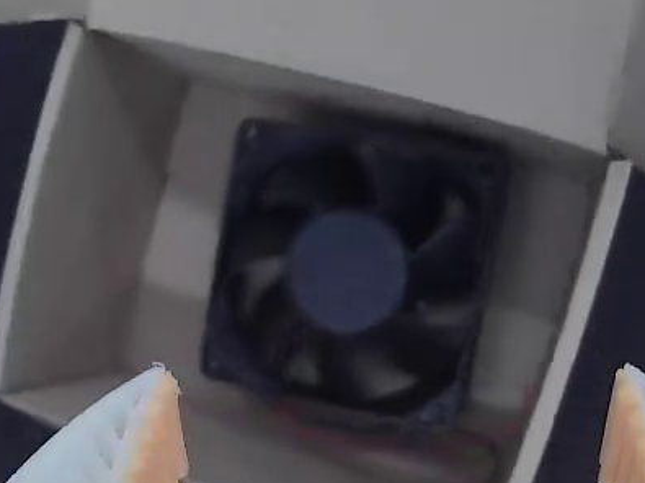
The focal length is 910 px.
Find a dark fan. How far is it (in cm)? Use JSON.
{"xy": [358, 232], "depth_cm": 29.9}
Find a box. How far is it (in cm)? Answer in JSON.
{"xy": [572, 2], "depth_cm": 21.7}
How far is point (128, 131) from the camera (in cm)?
30.9
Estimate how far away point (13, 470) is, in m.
0.37
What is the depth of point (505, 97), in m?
0.23
